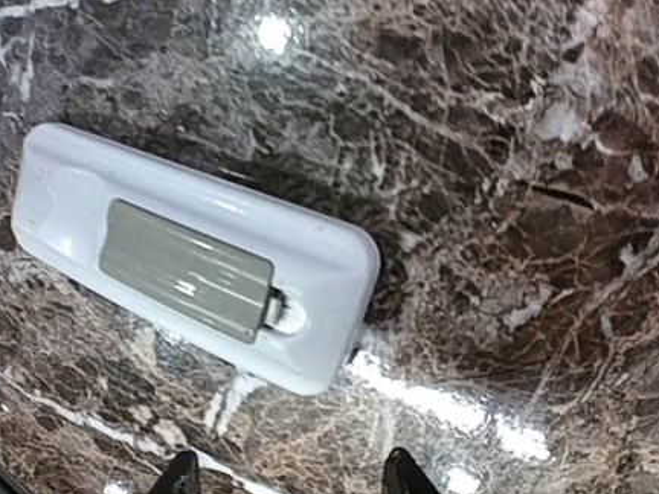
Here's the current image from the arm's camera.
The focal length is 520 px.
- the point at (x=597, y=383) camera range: 0.131 m
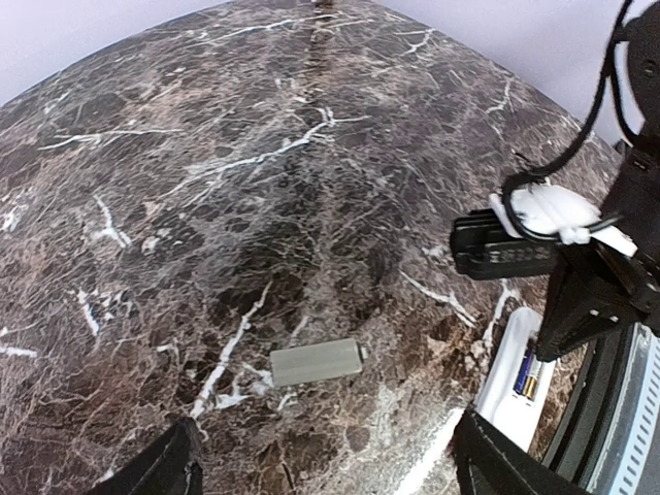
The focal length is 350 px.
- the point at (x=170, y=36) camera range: 0.429 m
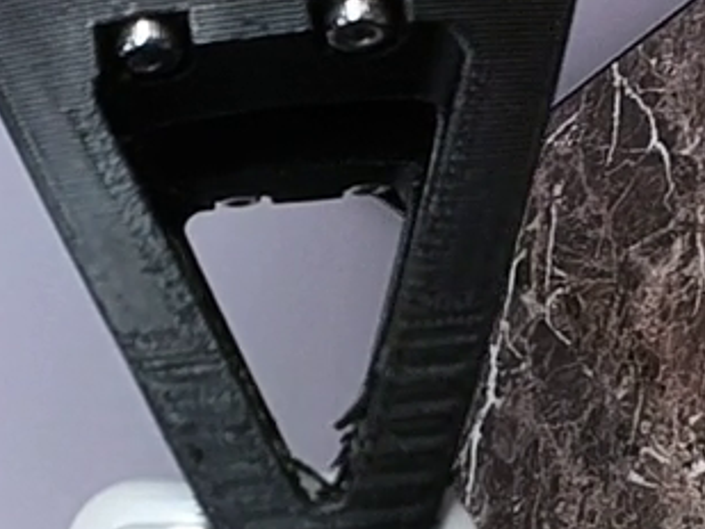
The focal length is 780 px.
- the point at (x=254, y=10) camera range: 0.074 m
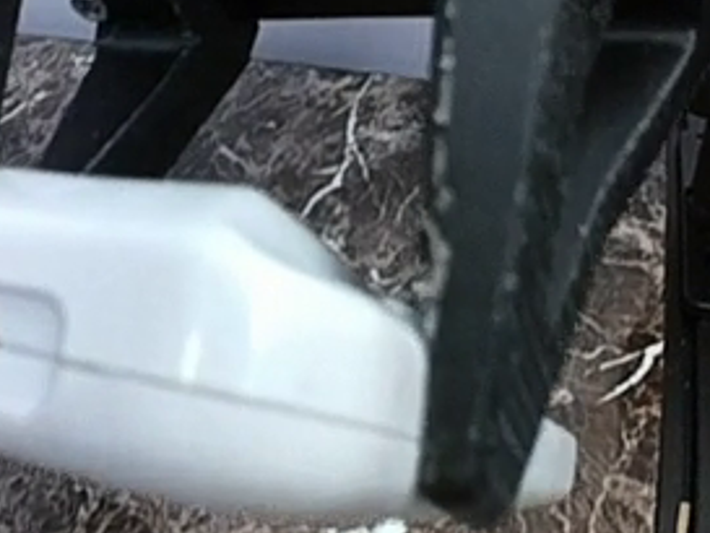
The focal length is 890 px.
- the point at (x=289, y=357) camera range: 0.052 m
